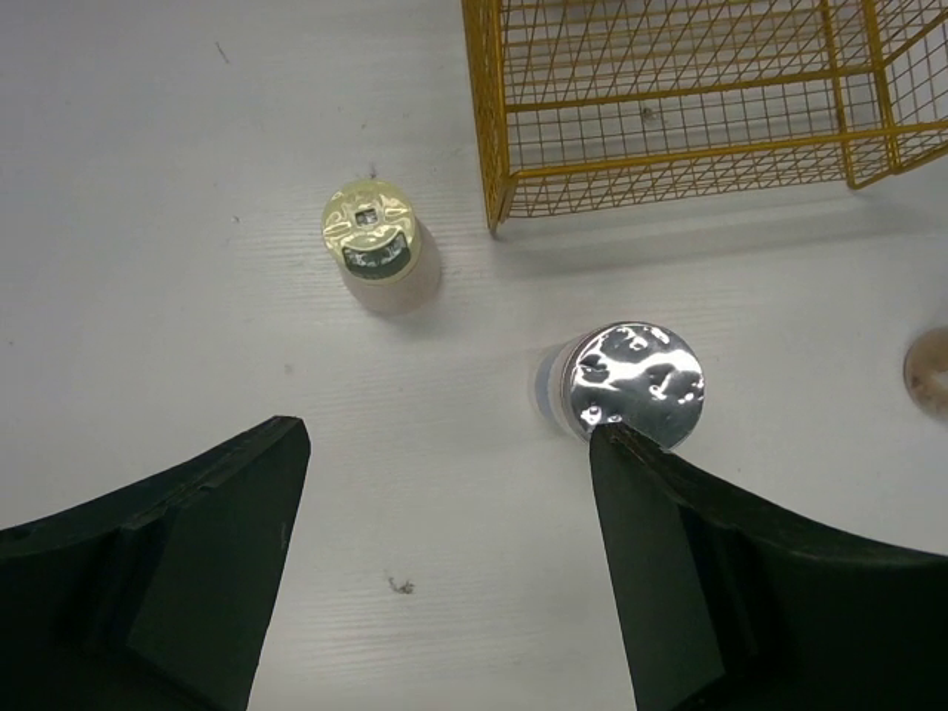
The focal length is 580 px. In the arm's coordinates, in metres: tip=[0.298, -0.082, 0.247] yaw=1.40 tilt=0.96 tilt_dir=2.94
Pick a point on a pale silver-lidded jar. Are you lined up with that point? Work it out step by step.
Pale silver-lidded jar: pixel (637, 384)
Going straight down, the gripper lands at: (446, 418)
Gap right in the image ≈ 0.078 m
Gap up in the image ≈ 0.016 m
Image right, in the arm's axes = (cos(yaw), sin(yaw)) = (cos(1.40), sin(1.40)) = (0.170, 0.985)
Image up, in the arm's axes = (-sin(yaw), cos(yaw)) = (-0.985, 0.170)
Move = gap right × image right + gap up × image up = 0.078 × (0.170, 0.985) + 0.016 × (-0.985, 0.170) = (-0.002, 0.080) m
New position = tip + move = (0.298, -0.082) + (-0.002, 0.080) = (0.296, -0.002) m
Length of the move = √((-0.002)² + 0.080²) = 0.080 m
Lined up (within 0.02 m)? 0.080 ≥ 0.02, so no
